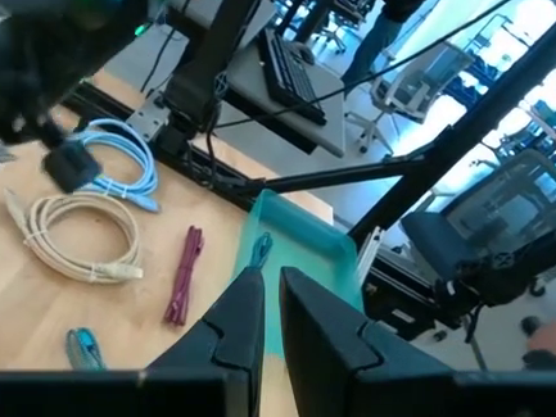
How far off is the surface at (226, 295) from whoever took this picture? It's about 86 millimeters away.
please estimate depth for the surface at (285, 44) Looks like 1347 millimeters.
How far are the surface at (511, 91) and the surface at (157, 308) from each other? My estimate is 543 millimeters.
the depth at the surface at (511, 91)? It's 594 millimeters away.
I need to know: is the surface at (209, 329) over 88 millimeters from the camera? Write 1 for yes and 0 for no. 0
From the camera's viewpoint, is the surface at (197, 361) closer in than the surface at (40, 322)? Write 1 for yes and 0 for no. 1
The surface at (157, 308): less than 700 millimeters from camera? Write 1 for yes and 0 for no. 1
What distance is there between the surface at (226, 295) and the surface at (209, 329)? That's roughly 16 millimeters.
